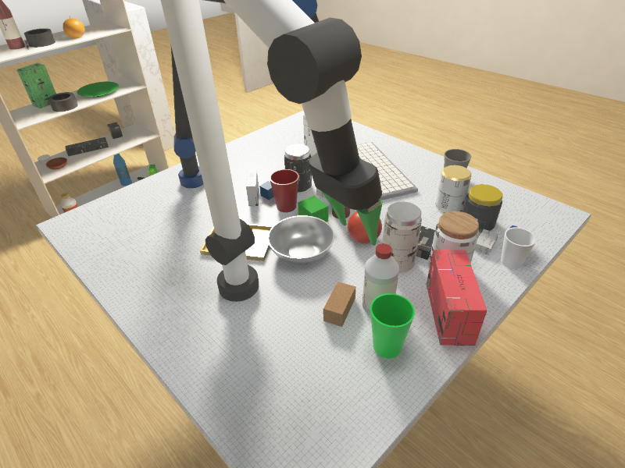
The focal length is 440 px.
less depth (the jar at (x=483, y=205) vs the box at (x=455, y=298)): the box
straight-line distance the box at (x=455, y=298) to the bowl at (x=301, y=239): 17 inches
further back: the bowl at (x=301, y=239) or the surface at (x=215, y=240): the bowl at (x=301, y=239)
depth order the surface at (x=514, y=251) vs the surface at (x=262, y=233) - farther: the surface at (x=262, y=233)
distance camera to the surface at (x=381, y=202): 22 inches
